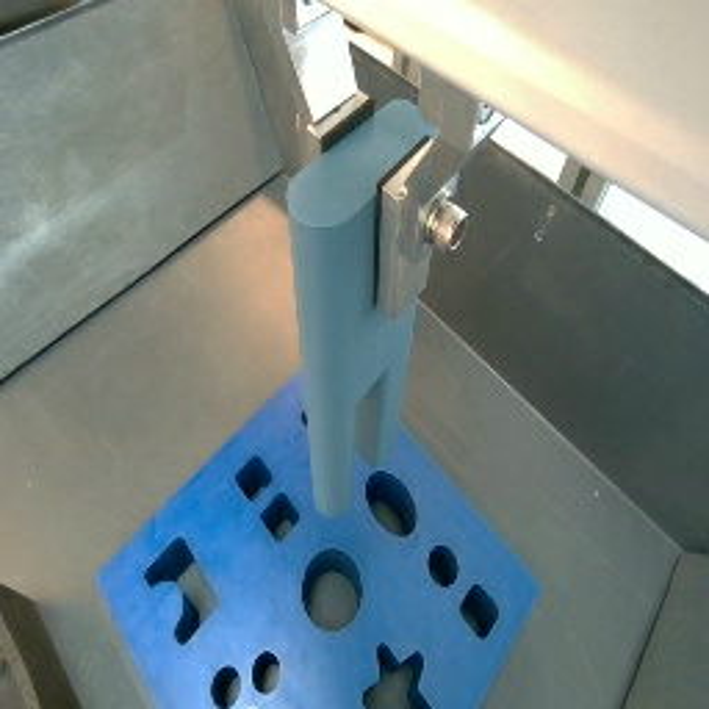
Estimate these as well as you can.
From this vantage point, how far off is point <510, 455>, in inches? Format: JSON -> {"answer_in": 16.2}
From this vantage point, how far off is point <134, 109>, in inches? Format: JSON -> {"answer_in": 17.8}
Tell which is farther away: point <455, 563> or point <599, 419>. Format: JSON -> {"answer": "point <599, 419>"}
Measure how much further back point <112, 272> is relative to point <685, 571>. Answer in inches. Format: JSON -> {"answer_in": 4.1}
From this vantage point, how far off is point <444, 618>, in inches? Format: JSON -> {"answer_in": 11.9}
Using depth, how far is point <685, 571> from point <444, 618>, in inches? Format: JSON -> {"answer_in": 8.9}
